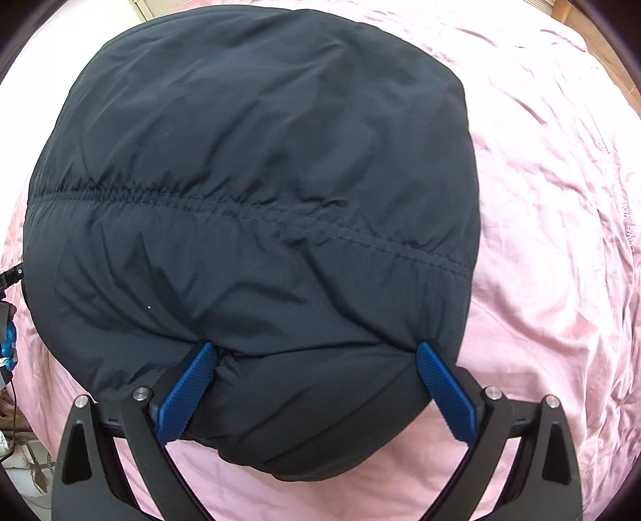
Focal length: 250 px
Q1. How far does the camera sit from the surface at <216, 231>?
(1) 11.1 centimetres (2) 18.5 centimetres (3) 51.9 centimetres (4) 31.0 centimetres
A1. (1) 11.1 centimetres

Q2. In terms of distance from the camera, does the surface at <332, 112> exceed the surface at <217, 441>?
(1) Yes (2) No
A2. (1) Yes

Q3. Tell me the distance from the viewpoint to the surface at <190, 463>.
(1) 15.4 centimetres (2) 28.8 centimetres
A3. (1) 15.4 centimetres

